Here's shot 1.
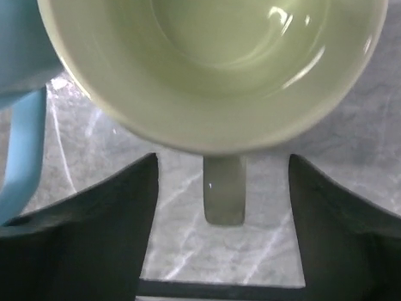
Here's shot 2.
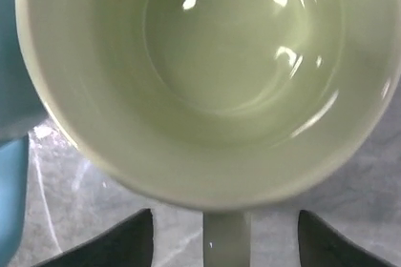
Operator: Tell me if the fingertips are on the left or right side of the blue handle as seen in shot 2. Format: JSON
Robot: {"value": "right"}
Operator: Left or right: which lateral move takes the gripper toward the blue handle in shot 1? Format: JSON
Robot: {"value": "left"}
